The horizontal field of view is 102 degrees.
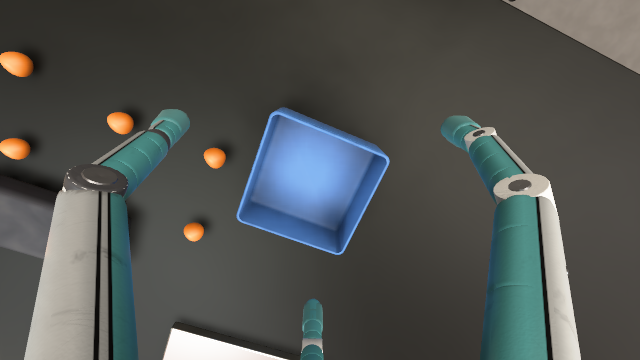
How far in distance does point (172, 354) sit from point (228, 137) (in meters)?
0.34

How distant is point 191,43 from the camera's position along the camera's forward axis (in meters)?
0.26

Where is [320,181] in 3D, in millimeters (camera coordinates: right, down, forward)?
(1, 2, 304)

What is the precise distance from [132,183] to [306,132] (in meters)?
0.21

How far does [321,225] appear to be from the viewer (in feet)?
1.06

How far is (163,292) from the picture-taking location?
1.181 ft

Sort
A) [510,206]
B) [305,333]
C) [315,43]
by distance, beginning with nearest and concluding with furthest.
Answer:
[510,206] < [305,333] < [315,43]

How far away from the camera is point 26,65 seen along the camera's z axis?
0.823 feet

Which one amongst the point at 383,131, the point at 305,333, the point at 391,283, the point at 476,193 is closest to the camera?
the point at 305,333

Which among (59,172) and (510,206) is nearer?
(510,206)

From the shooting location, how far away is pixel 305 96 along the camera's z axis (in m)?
0.28

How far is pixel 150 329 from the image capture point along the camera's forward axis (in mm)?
383

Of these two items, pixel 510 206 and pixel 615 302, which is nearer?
pixel 510 206

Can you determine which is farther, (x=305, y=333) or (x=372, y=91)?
(x=372, y=91)

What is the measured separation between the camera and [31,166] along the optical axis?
0.30 m

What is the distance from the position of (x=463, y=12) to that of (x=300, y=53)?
16.1cm

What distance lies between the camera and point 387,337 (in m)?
0.39

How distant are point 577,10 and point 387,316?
132.0 cm

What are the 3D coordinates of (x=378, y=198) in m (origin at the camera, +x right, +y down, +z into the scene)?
(0.071, 0.022, 0.315)

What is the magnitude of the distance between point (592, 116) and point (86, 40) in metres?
0.53

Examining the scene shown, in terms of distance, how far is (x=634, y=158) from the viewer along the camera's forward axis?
301mm

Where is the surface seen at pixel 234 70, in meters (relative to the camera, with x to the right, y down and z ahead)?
(-0.087, -0.111, 0.265)

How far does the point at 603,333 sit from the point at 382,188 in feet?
1.40
